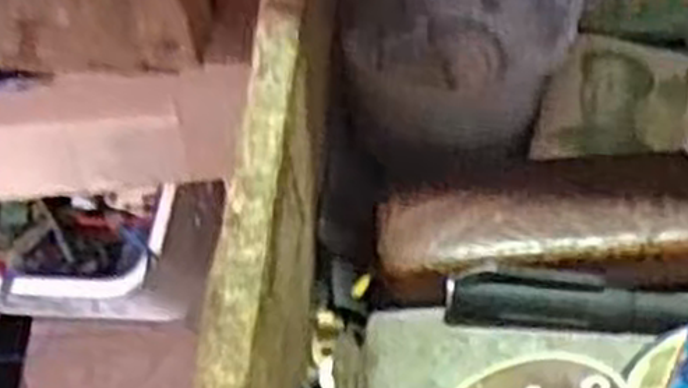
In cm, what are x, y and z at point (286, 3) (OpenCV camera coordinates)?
(-1.7, -5.9, 35.7)

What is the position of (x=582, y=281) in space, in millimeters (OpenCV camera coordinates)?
(78, 29, 360)

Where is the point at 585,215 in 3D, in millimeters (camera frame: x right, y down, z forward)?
(83, 7, 376)

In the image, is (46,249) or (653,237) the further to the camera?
(46,249)

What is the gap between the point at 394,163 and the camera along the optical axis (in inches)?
17.04

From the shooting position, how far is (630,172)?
16.68 inches

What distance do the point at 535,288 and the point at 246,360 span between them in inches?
4.24

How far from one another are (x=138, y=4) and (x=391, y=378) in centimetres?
19.3

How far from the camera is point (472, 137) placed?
40.6 cm

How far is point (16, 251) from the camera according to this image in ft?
2.76

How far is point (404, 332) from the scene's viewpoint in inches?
14.50

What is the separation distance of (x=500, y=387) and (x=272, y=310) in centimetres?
7.2

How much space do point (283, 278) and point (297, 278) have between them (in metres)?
0.02

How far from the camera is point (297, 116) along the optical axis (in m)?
0.35

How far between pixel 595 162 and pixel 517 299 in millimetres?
87

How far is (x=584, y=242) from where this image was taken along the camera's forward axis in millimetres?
369

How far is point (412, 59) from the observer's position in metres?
0.40

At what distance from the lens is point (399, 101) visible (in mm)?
408

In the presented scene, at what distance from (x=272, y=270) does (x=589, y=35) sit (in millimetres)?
178
